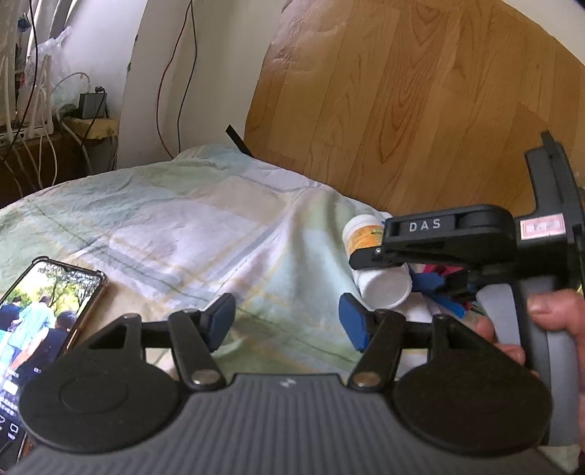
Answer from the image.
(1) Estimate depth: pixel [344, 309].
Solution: 12.9 centimeters
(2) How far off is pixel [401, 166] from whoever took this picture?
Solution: 45.3 centimeters
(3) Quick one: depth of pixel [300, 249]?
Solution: 25.9 centimeters
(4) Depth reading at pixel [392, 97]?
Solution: 41.2 centimeters
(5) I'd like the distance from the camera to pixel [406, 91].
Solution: 40.0 centimeters
